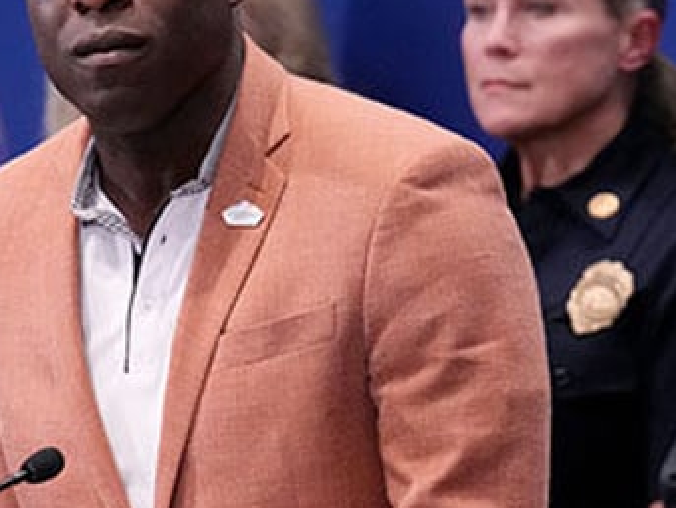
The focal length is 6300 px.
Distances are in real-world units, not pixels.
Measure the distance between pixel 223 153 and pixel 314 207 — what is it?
17 centimetres

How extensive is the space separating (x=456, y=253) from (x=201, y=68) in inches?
13.8

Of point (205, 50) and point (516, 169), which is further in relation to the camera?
point (516, 169)

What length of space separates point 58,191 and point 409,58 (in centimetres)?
364

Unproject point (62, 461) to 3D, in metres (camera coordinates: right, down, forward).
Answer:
(-0.25, 0.19, 5.68)

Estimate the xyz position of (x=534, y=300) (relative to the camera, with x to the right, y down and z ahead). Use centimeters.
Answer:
(19, 5, 616)

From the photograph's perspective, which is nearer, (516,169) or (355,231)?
(355,231)

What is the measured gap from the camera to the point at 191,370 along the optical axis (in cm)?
605

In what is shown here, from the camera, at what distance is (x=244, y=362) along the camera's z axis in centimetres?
603

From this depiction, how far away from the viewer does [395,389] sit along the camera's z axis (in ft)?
19.5

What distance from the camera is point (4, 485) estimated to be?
18.3ft

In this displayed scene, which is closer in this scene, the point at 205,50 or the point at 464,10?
the point at 205,50

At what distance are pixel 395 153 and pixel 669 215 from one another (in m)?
2.72

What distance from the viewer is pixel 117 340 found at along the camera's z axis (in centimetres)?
624

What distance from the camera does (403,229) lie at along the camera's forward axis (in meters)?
5.99

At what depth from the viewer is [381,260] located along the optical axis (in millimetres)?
5978

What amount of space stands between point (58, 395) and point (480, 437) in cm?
48

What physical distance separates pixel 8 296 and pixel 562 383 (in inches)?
92.4

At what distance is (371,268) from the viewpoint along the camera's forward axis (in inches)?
235

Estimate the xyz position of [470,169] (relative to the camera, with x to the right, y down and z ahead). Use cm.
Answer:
(13, -8, 613)

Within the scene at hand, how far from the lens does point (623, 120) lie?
9.05 meters
